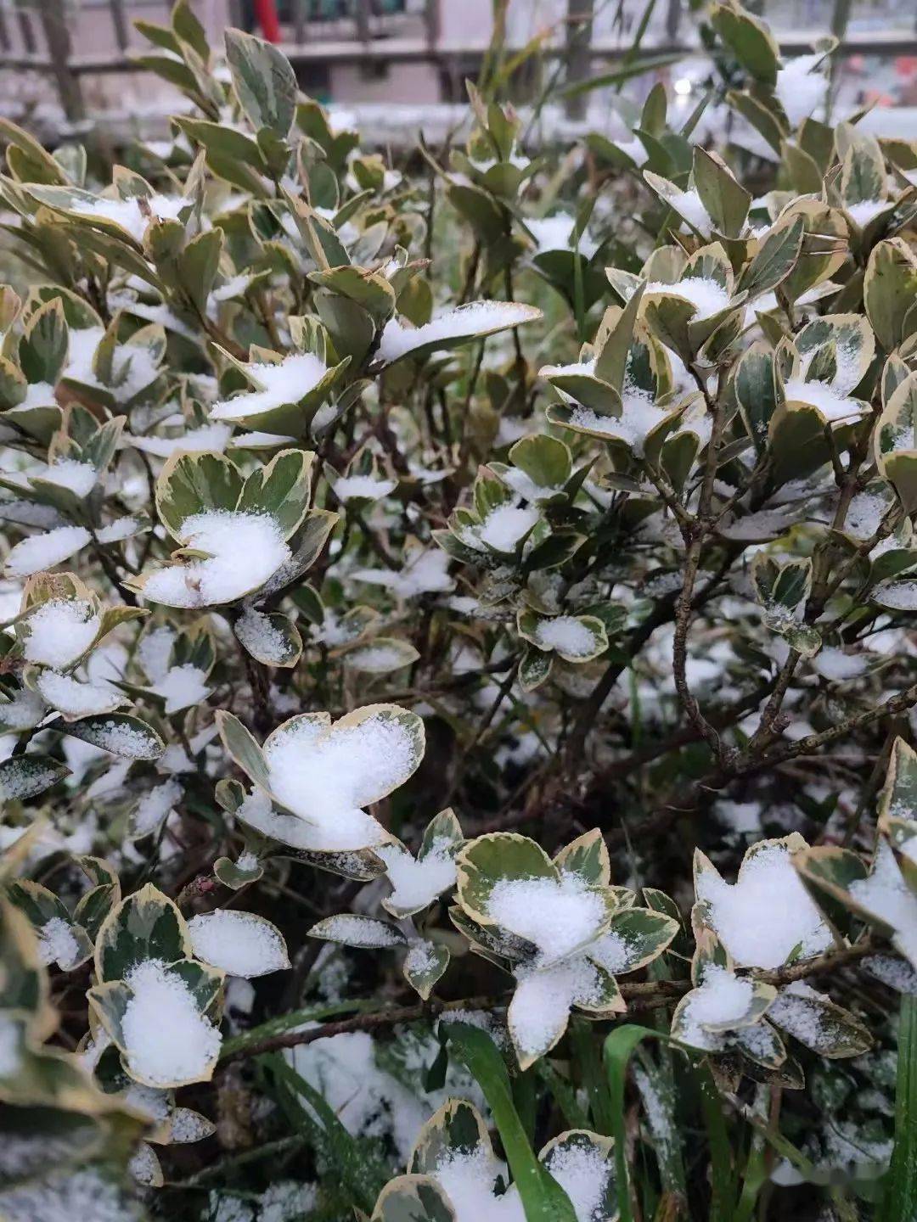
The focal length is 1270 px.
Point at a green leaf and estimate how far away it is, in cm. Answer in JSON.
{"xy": [261, 81], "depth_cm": 46.8}
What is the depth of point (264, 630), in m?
0.39
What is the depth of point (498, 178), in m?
0.48
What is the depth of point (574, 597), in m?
0.46
